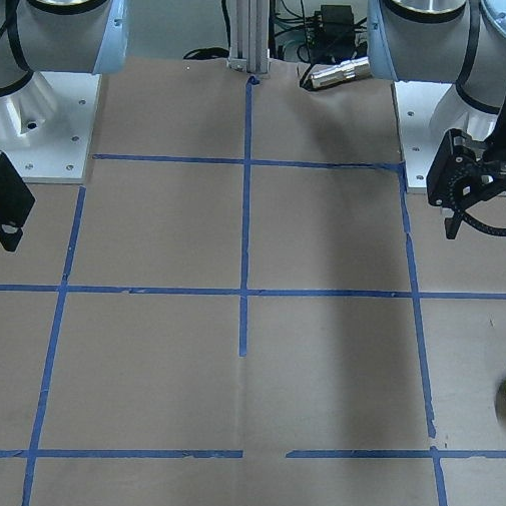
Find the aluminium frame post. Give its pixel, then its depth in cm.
(248, 2), 109.1 cm
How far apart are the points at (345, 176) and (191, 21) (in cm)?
152.0
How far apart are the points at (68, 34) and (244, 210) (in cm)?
32.6
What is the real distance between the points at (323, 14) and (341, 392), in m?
1.752
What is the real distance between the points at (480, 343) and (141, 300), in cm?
46.5
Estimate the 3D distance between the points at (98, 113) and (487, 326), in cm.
70.1
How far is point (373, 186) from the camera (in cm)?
108.1
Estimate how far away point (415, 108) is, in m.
1.150
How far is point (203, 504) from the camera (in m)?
0.823
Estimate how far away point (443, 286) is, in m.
0.992
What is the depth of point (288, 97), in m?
1.162
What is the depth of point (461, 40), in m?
0.940
